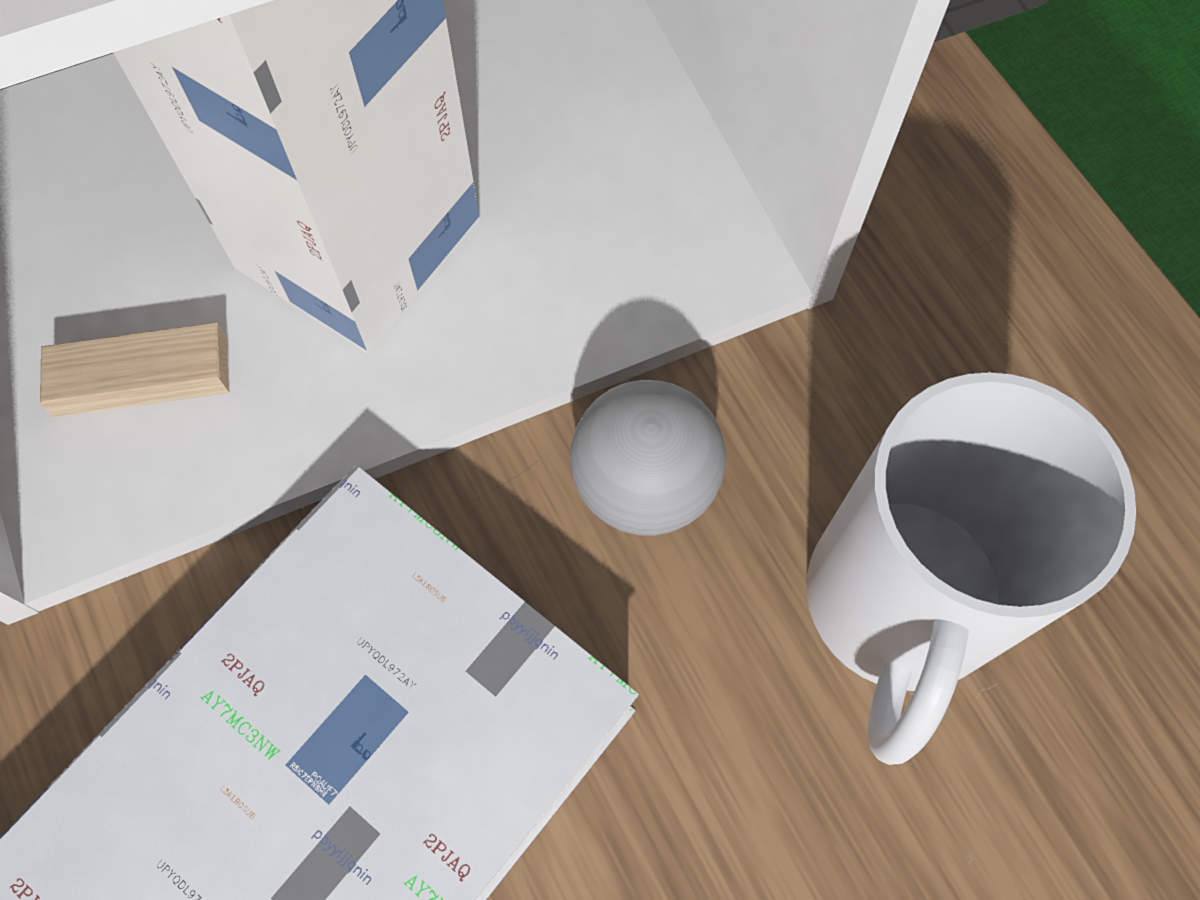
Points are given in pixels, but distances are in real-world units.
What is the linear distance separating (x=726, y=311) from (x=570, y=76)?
132mm

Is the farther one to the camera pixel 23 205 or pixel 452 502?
pixel 23 205

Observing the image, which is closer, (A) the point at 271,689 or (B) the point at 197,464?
(A) the point at 271,689

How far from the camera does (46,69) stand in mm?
219

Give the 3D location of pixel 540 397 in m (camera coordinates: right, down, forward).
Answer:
(-0.023, -0.020, 0.450)

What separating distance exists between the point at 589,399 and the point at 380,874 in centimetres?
19.4

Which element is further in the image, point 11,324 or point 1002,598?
point 11,324

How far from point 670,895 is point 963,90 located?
36.4 centimetres

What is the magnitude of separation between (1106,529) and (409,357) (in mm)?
259

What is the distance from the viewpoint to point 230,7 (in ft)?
0.733

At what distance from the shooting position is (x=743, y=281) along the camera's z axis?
18.48 inches

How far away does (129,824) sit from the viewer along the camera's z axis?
0.369 metres

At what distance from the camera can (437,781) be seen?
1.229 feet

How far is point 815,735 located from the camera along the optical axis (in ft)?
1.361

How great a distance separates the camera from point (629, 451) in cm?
39.6

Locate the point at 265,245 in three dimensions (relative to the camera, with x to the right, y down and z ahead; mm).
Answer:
(-121, -74, 420)

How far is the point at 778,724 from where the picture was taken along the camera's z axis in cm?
41.6
